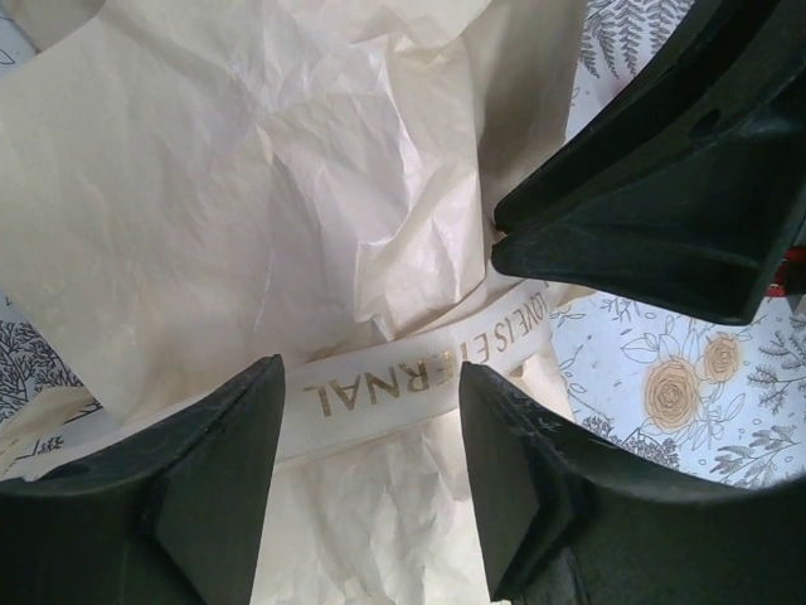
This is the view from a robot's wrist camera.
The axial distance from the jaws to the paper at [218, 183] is 3.6cm.
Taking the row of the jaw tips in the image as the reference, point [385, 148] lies above it.
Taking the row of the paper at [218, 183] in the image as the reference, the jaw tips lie below it.
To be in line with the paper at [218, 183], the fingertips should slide 4.1cm to the left.
